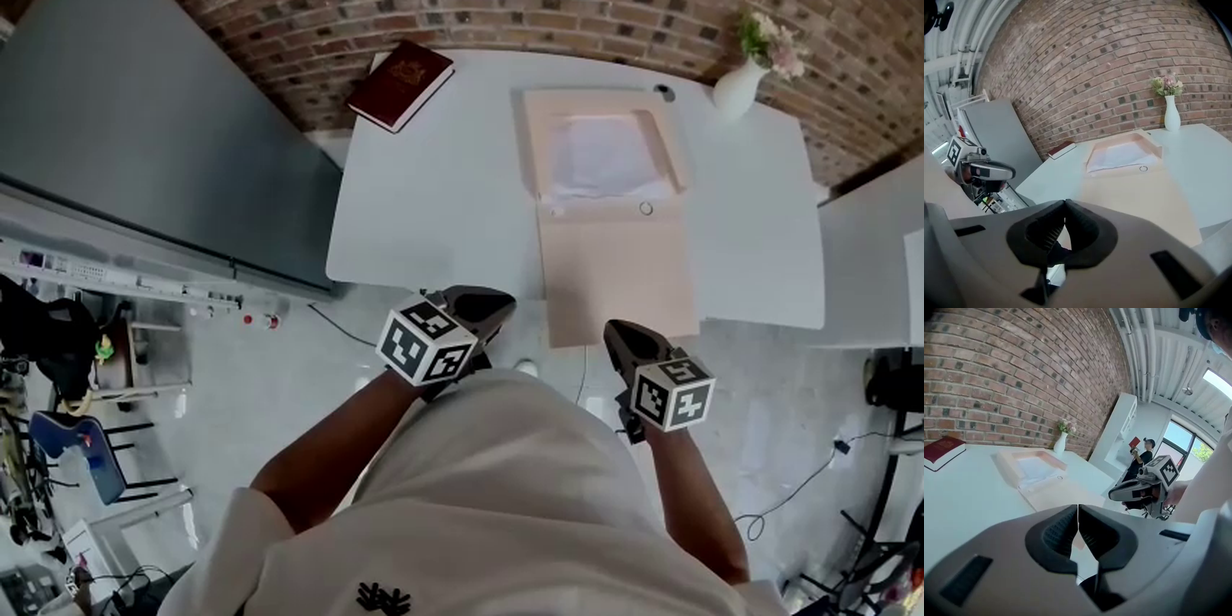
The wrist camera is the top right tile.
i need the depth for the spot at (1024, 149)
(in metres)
1.03
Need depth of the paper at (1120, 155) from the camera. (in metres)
0.47
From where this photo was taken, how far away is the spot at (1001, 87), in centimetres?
82
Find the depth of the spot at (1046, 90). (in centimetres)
72
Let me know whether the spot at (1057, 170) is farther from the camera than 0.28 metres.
yes
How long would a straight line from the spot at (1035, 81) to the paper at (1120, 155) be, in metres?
0.97
